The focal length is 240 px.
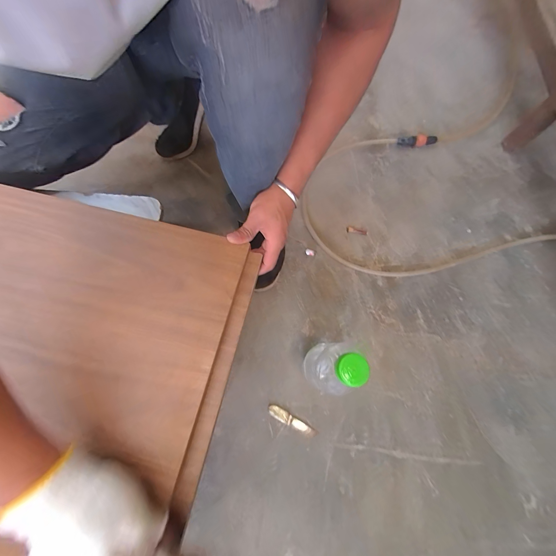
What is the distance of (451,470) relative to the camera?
17.70 inches

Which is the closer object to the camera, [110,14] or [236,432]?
[110,14]

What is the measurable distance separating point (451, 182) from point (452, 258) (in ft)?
0.719

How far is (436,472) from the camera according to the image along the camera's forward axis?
44.7 cm

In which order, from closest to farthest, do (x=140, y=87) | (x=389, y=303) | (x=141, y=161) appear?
(x=140, y=87) < (x=389, y=303) < (x=141, y=161)

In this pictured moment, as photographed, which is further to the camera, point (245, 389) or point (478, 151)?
point (478, 151)

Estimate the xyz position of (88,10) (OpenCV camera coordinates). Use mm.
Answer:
(-119, -169, 153)

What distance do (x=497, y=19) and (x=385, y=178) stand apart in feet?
2.302

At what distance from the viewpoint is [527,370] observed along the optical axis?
1.641 ft

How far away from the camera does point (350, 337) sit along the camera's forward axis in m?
0.520

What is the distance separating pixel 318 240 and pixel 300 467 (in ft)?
1.521

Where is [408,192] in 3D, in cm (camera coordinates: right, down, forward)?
(33.8, -22.2, 63.1)

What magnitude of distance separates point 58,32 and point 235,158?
18.7 centimetres

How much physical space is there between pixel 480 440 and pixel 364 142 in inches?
28.95

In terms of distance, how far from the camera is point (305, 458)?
452 mm

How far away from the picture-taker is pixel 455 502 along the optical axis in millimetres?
431

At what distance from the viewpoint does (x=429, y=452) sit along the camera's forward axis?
1.502ft

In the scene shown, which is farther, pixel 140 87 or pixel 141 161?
pixel 141 161

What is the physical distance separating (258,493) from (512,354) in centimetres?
57.7

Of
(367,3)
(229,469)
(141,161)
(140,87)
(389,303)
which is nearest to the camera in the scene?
(367,3)

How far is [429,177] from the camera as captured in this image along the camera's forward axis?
644 mm

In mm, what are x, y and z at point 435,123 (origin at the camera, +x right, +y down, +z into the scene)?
(435, -426, 672)

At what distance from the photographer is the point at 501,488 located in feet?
1.446
